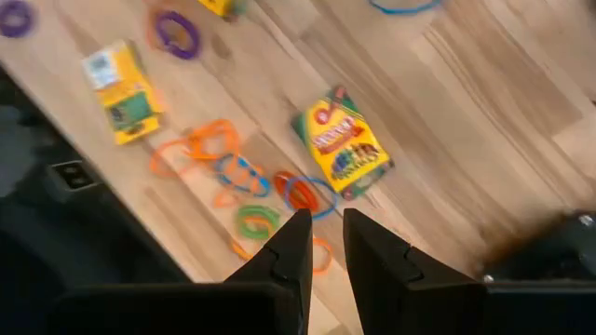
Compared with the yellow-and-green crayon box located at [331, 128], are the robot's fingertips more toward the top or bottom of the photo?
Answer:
bottom
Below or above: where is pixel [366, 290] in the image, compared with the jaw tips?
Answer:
below
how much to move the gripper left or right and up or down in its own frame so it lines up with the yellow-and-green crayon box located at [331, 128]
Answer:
1.9 centimeters to the right; 2.2 centimeters down
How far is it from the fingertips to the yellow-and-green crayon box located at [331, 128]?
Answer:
~22.9 centimeters
